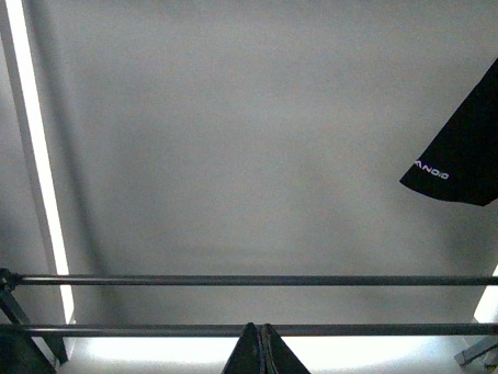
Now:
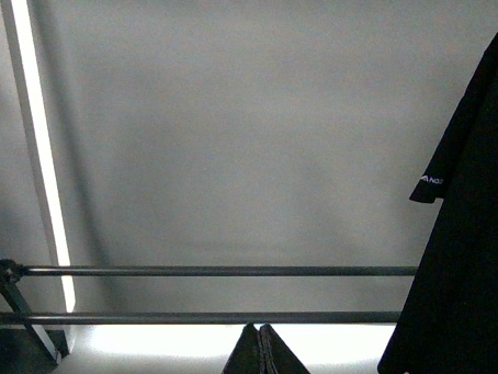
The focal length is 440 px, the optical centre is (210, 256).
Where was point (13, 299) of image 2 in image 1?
[9, 309]
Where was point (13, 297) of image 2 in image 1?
[9, 306]
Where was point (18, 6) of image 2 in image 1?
[12, 9]
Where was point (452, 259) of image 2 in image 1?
moved
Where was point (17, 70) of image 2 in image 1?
[11, 75]
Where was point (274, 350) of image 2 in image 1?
on the gripper
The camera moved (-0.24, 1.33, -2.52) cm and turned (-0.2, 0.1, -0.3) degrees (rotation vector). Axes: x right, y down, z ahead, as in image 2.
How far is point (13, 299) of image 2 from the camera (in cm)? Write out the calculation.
In image 1: (9, 309)
Lens distortion: small
With the camera's turn undone = (9, 309) rotated by (0.2, -0.1, 0.3) degrees = (8, 306)
Parallax in y = 306 - 299 = 7 px, too small to triangulate
Depth ≈ 116.7 cm
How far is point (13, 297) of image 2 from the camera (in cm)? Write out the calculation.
In image 1: (9, 306)
Lens distortion: small
With the camera's turn undone = (9, 306) rotated by (0.2, -0.1, 0.3) degrees = (8, 303)
Parallax in y = 303 - 297 = 6 px, too small to triangulate
Depth ≈ 116.3 cm
